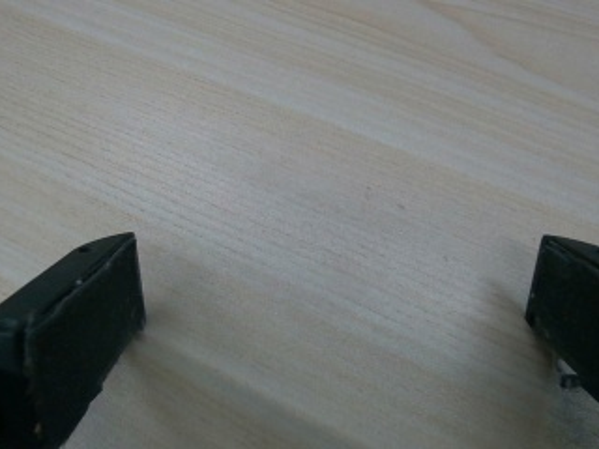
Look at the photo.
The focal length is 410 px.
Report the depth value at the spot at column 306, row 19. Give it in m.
0.149 metres

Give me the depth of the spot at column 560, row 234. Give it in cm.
11.3 centimetres

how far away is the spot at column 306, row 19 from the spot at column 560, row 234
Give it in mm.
112 millimetres

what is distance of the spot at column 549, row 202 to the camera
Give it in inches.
4.6 inches

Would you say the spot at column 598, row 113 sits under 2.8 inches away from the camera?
Nope

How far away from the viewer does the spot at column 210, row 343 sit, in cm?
9.9 centimetres

